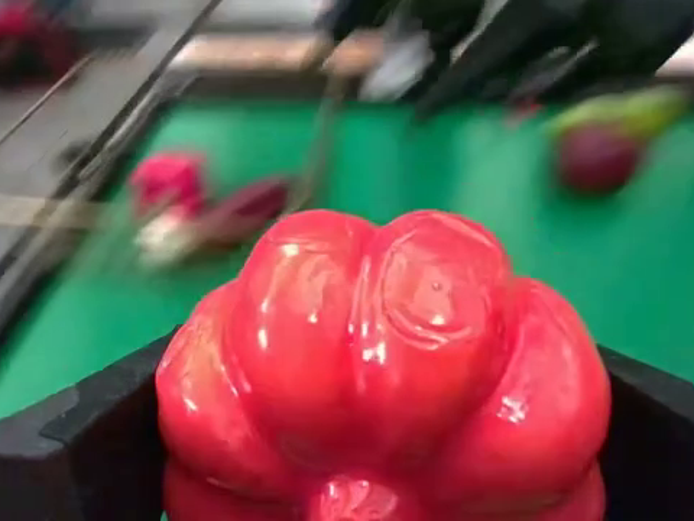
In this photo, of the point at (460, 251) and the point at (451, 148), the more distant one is the point at (451, 148).
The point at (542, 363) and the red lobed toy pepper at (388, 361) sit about 1 inch from each other.
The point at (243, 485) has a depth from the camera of 3 inches.
